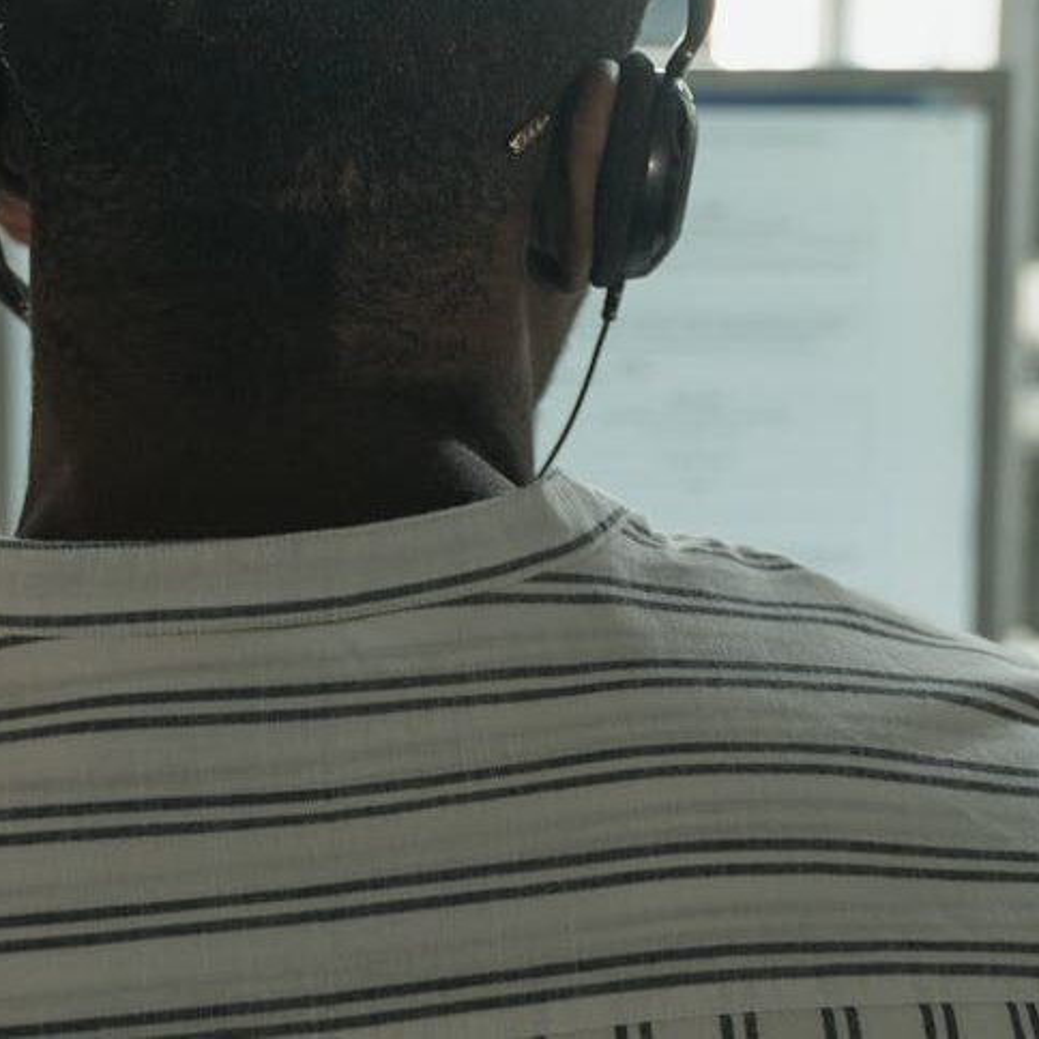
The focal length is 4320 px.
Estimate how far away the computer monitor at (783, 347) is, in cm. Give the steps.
Edges: (937, 70), (937, 621)
Physical size: about 21.9 cm
Size in the image = 621 - 70 = 551 px
Depth = focal length * physical size / size in the image = 4320 * 21.9 / 551 = 171.7 cm
